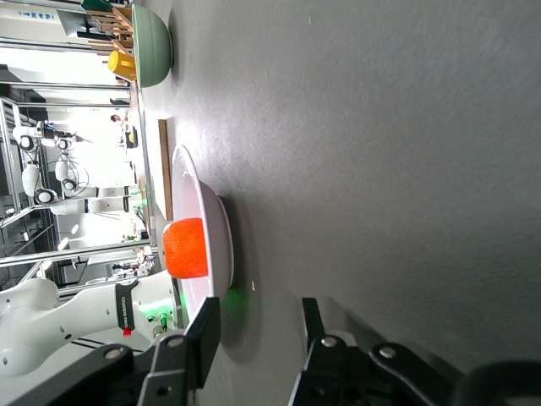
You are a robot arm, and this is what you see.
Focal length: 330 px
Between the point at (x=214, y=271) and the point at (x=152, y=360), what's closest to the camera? The point at (x=152, y=360)
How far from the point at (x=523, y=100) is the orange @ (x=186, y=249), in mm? Approx. 292 mm
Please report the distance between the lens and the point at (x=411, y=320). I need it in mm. Approx. 114 mm
